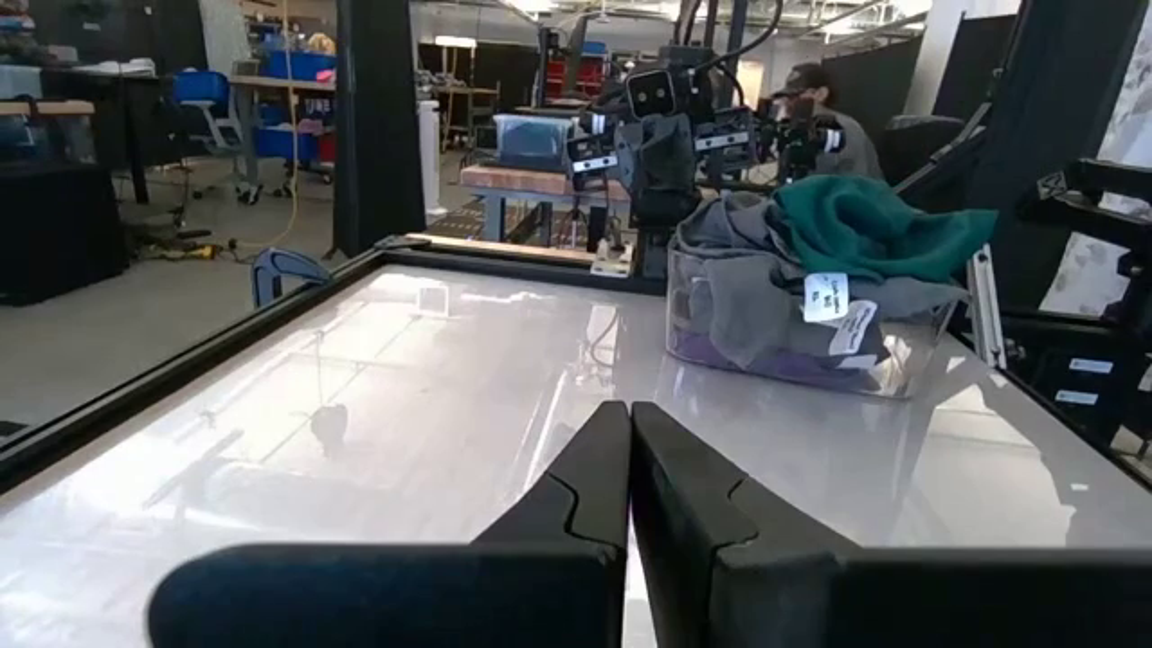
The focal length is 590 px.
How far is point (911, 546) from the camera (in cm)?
35.0
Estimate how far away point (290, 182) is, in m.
4.827
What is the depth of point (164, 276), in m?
3.152
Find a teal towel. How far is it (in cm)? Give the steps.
Position in the image: (866, 236)
Edges: (786, 219), (984, 242)
Size in the image = √((984 - 786)² + (242 - 219)²) = 199 px
Real size ≈ 17.8 cm
Distance = focal length · real size / size in the image = 590 · 17.8 / 199 = 52.8 cm
